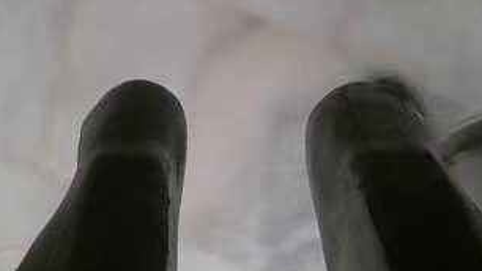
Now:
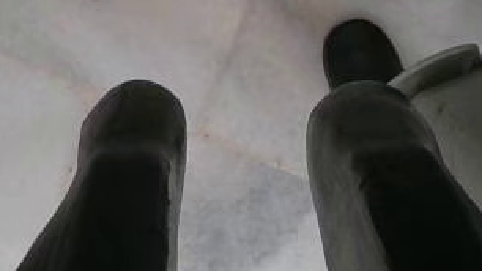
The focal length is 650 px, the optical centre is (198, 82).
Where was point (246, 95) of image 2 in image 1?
[389, 7]
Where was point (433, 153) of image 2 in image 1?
on the gripper
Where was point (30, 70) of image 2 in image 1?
out of view
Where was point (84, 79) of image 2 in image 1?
out of view
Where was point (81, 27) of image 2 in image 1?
out of view
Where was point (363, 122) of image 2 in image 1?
on the gripper
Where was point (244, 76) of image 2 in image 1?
out of view
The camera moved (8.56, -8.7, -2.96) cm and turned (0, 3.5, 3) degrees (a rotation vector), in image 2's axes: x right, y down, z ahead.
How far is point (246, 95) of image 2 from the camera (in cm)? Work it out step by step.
Same point in image 1: (389, 7)
Lens distortion: small
With the camera's turn undone = (389, 7) rotated by (0, -3.5, -3) degrees = (343, -1)
Shift in x = 343 - 246 = 97 px
Pixels from centre = 343 - 198 = 145 px
Depth = (focal length * move right - pixels from centre * move ahead) / shift = (650 * 8.56 - 145 * (-2.96)) / 97 = (5564 - (-429.2)) / 97 = 5993.2 / 97 = 61.8 cm
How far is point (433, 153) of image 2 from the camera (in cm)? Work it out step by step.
Same point in image 1: it moves with the camera, so can't triangulate
Depth by eye ≈ 7.9 cm
